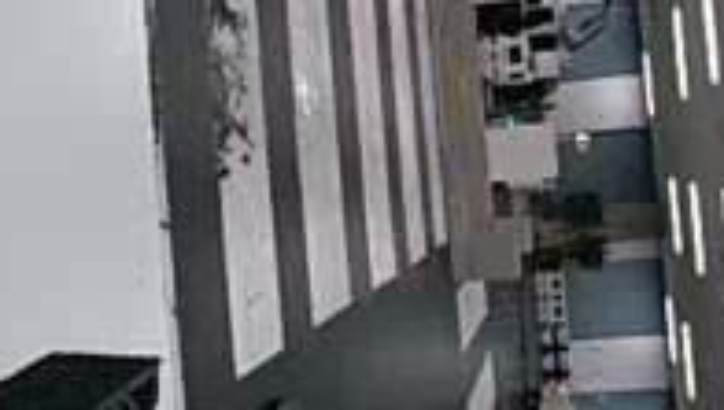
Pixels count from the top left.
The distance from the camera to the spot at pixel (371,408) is 4.0 m.
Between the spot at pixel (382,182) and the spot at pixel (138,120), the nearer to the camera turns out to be the spot at pixel (138,120).
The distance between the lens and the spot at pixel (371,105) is 4.4 m.
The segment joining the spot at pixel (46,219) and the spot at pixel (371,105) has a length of 3.9 m.
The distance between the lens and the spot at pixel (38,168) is 0.5 m.
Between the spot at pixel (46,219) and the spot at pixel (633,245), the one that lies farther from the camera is the spot at pixel (633,245).
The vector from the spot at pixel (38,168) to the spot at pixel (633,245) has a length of 14.9 m.
